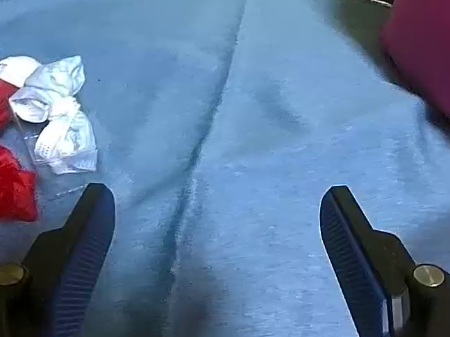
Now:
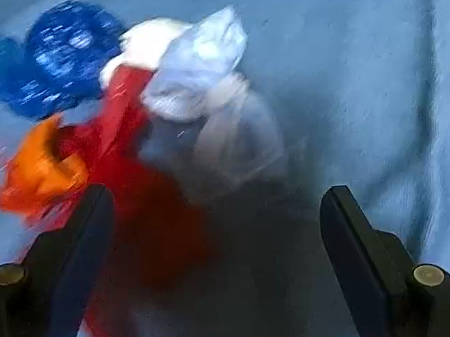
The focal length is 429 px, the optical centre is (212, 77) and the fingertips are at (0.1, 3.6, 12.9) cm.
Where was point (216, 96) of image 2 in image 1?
[58, 108]
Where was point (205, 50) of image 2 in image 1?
[59, 76]
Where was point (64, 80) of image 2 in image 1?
out of view
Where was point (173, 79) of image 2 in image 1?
[33, 91]
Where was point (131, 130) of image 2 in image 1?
out of view
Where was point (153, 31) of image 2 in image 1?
[22, 63]
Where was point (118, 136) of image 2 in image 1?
out of view
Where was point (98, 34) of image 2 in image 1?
out of view
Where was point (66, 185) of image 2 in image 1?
out of view
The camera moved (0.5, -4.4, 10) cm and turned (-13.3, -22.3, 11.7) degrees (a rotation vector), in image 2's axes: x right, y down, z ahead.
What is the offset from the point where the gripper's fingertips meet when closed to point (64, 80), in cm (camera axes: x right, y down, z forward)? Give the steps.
In image 1: out of view, so can't triangulate
Depth by eye ~ 25.8 cm
Right of the camera ~ -9.3 cm
Down from the camera ~ 0.2 cm
Offset = (right, down, depth) - fingertips = (-9.3, 0.2, 25.8) - (0.1, 3.6, 12.9) = (-9.4, -3.4, 12.9) cm
Between the fingers? no
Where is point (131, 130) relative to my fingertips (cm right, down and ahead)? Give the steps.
In image 1: out of view, so can't triangulate
Depth by eye ~ 21.1 cm
Right of the camera = (x - centre x) * depth / focal length = (131 - 212) * 21.1 / 429 = -4.0 cm
Down from the camera = (y - centre y) * depth / focal length = (130 - 77) * 21.1 / 429 = 2.6 cm
Offset = (right, down, depth) - fingertips = (-4.0, 2.6, 21.1) - (0.1, 3.6, 12.9) = (-4.1, -1.0, 8.2) cm
Between the fingers? no
